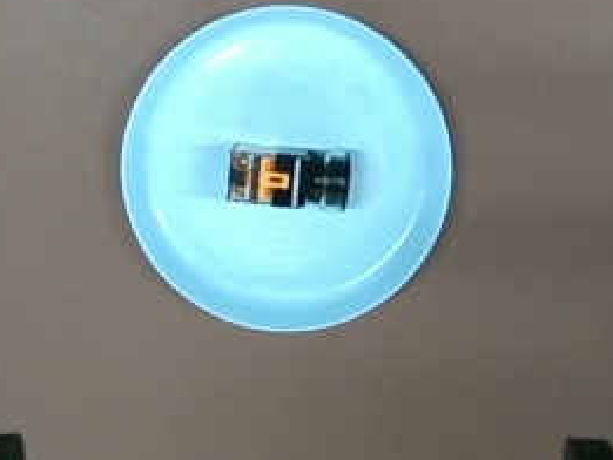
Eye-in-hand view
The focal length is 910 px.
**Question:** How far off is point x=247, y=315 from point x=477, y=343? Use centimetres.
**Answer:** Around 13.9 centimetres.

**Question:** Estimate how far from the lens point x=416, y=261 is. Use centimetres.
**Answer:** It's 52.3 centimetres away.

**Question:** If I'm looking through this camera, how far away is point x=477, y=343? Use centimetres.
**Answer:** Estimated at 55.0 centimetres.

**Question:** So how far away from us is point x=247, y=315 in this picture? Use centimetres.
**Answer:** 53.3 centimetres from the camera.

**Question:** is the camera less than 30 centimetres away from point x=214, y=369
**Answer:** no

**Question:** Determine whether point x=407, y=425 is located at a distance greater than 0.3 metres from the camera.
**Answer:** yes

